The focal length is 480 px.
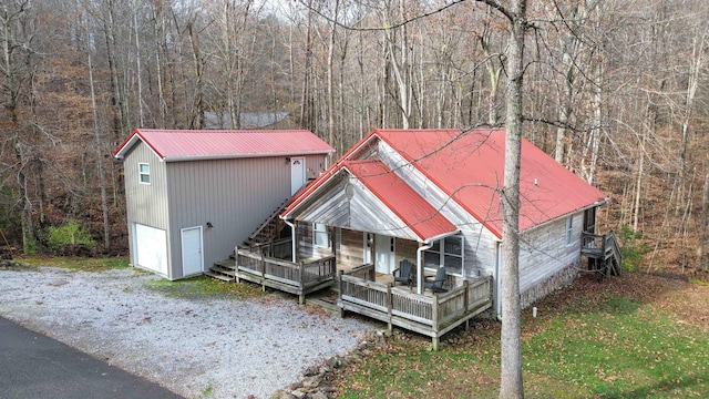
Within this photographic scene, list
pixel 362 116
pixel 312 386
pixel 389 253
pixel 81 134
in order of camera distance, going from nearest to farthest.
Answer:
1. pixel 312 386
2. pixel 389 253
3. pixel 81 134
4. pixel 362 116

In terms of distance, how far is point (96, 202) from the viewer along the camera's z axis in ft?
92.0

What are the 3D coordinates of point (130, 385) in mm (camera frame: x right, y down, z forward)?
(-4500, 3722, 9547)

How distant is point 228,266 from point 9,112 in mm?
13624

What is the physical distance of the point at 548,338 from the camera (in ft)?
39.5

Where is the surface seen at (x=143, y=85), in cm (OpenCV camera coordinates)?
(-1495, -804, 3372)

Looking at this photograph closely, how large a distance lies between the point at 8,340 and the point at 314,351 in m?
7.52

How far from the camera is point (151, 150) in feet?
55.1

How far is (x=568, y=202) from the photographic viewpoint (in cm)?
1669

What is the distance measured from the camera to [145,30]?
32219 millimetres

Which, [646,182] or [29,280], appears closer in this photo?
[29,280]

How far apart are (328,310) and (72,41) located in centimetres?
2798

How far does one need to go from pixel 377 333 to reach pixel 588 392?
4.91 metres

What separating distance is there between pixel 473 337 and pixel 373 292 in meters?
2.76

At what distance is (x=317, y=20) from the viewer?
95.2 feet

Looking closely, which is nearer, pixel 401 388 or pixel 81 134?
pixel 401 388

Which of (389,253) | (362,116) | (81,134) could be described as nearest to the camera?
(389,253)

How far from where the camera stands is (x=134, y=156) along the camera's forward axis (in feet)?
58.6

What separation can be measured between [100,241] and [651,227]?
3097 centimetres

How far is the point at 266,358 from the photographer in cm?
1068

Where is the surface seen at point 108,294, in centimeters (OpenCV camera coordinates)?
(-788, 303, 1522)

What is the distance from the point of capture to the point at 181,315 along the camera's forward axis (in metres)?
13.4
